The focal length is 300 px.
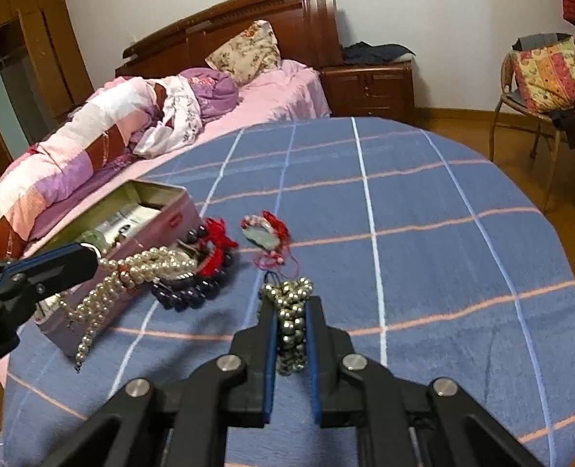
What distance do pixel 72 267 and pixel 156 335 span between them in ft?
0.352

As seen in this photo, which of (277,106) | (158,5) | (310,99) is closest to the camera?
(277,106)

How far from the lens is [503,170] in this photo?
1185mm

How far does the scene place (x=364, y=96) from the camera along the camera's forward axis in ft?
4.972

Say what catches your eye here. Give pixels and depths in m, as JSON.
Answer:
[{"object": "blue checked cloth", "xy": [441, 238], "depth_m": 0.211}]

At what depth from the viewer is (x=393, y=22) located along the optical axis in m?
1.452

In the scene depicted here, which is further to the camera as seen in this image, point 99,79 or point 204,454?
point 99,79

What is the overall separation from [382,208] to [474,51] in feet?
6.408

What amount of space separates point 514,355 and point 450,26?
2040mm

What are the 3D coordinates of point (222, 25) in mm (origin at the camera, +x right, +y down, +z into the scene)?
(-447, -1426, 1644)

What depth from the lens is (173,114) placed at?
1036 millimetres

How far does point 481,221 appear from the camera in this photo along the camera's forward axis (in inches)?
8.21

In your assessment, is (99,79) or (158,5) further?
(99,79)

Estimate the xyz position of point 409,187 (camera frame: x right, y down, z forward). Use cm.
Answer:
(11.9, -4.4, 27.0)

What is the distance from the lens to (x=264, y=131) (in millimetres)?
457

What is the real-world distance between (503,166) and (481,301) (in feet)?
4.898

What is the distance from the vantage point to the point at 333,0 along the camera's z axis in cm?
136.8

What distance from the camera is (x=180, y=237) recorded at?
280 millimetres
